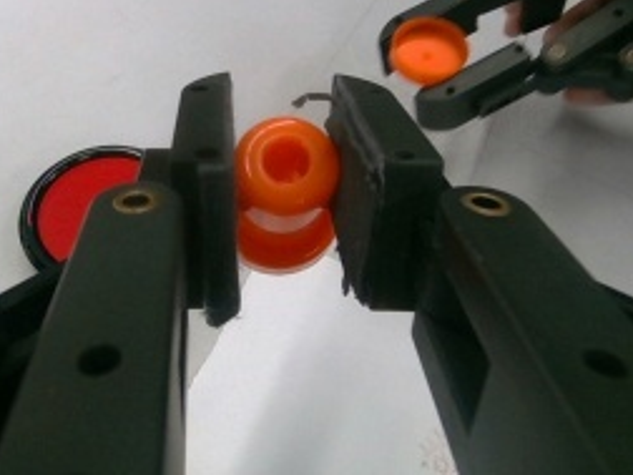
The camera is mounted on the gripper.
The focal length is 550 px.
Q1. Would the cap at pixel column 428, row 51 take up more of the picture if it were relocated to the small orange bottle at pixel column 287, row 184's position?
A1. Yes

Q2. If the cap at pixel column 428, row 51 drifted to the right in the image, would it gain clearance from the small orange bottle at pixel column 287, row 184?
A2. Yes

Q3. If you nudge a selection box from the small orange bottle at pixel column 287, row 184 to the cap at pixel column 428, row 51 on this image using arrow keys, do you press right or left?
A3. Right

